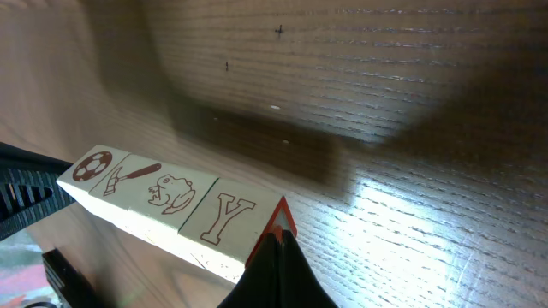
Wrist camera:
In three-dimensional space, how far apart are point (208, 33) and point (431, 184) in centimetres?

approx. 13.1 centimetres

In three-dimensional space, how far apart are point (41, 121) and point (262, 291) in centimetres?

approx. 44.2 centimetres

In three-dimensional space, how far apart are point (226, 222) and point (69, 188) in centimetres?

approx. 9.7 centimetres

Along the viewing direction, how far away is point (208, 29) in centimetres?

approx. 15.1 centimetres

